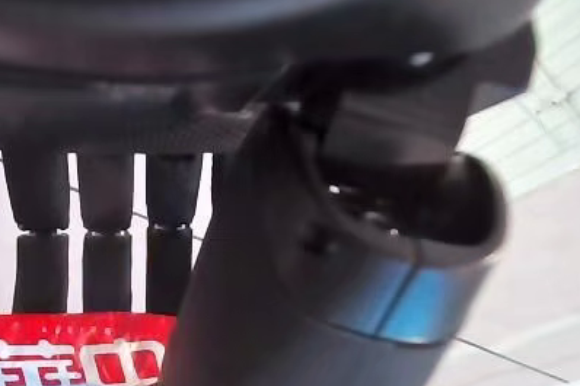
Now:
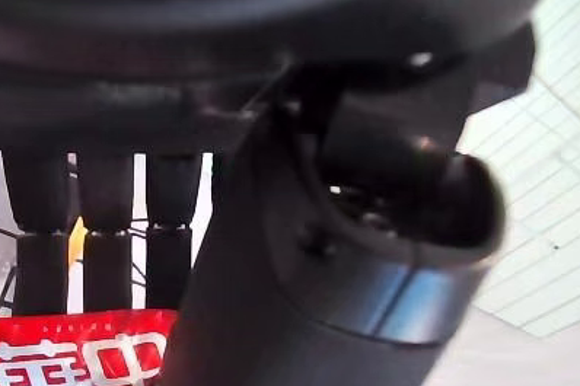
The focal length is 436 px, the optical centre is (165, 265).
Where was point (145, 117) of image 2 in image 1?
on the gripper
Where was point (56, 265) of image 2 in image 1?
on the gripper
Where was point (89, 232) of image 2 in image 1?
on the gripper
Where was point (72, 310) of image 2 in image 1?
on the gripper
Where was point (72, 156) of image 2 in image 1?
on the gripper
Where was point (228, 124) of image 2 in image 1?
on the gripper
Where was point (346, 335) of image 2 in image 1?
on the gripper
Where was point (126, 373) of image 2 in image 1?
on the gripper
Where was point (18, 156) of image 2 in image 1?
on the gripper
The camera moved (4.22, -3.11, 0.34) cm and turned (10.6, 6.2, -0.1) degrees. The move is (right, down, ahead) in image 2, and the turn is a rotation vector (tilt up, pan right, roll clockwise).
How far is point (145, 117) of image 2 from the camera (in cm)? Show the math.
In image 1: it moves with the camera, so can't triangulate
Estimated depth ≈ 6.0 cm
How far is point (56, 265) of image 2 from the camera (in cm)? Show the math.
In image 1: it moves with the camera, so can't triangulate
Estimated depth ≈ 4.9 cm
